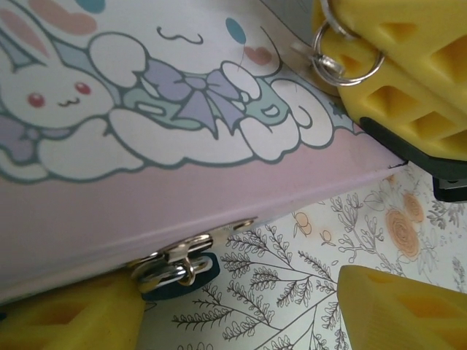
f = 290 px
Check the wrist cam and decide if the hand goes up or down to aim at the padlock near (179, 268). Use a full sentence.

Going by the hand-eye camera, the hand must shift toward the padlock near (179, 268) up.

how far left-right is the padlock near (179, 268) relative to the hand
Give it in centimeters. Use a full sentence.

Lining my fingers up with the padlock near (179, 268) takes a sideways move of 1.7 cm to the left.

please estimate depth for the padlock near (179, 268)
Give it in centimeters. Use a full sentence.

From the lens, the padlock near (179, 268) is about 7.6 cm away.

